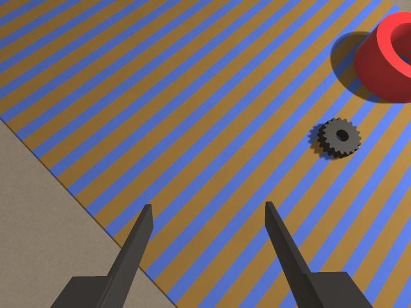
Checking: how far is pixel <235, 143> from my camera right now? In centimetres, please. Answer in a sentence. The z-distance from the camera to pixel <235, 143> is 32.2 centimetres.
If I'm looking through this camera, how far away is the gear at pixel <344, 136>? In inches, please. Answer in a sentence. The gear at pixel <344, 136> lies at roughly 13.0 inches from the camera.
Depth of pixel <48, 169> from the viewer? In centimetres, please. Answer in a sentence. Looking through the camera, pixel <48, 169> is about 29.2 centimetres away.
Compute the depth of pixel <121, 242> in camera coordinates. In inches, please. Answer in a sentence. Pixel <121, 242> has a depth from the camera of 10.8 inches.
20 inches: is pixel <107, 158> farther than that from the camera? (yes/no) no
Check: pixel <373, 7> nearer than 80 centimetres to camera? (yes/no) yes
